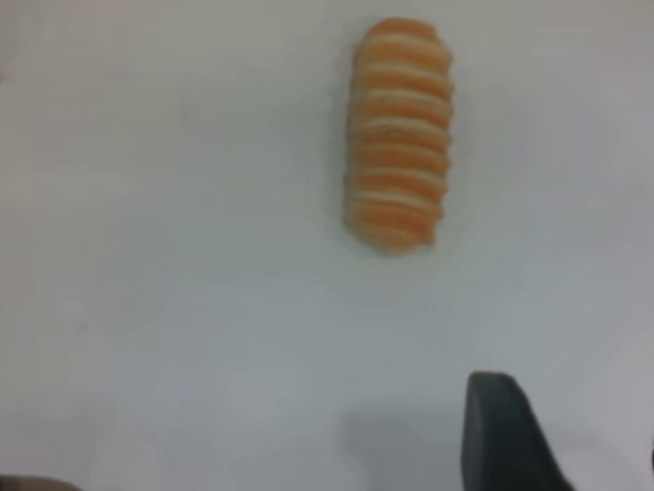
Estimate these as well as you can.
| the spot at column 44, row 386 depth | 39 cm |
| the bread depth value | 39 cm |
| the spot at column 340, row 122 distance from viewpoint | 44 cm |
